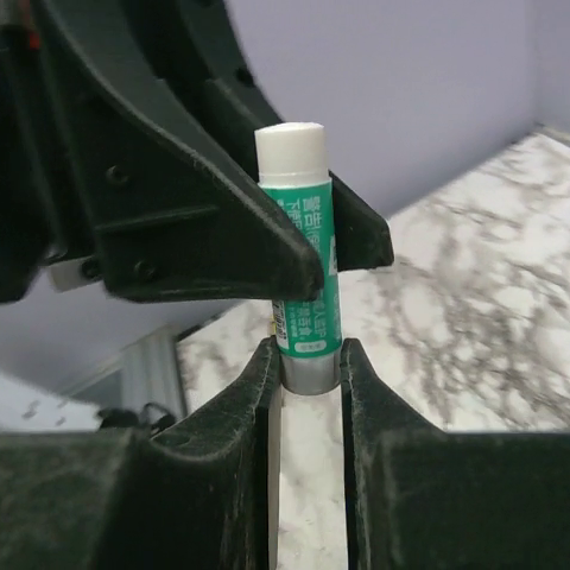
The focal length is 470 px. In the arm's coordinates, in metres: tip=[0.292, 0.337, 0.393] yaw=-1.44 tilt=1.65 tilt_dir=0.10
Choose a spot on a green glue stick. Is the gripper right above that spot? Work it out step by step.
Green glue stick: at (292, 160)
Going straight down, the gripper lands at: (319, 349)
Offset right in the image ~ 0.015 m (as if seen from straight overhead; perspective puts the point's pixel left of the landing spot)
Offset up in the image ~ 0.009 m
Image right, in the arm's axes = (cos(yaw), sin(yaw)) = (cos(-1.44), sin(-1.44)) = (0.130, -0.991)
Image up, in the arm's axes = (-sin(yaw), cos(yaw)) = (0.991, 0.130)
Move = offset right * image right + offset up * image up = 0.015 * (0.130, -0.991) + 0.009 * (0.991, 0.130) = (0.011, -0.014) m
Goal = tip + move = (0.292, 0.337) + (0.011, -0.014) = (0.303, 0.323) m
Length of the move = sqrt(0.011**2 + (-0.014)**2) = 0.018 m
Lined up (within 0.02 m)? 0.018 < 0.02, so yes
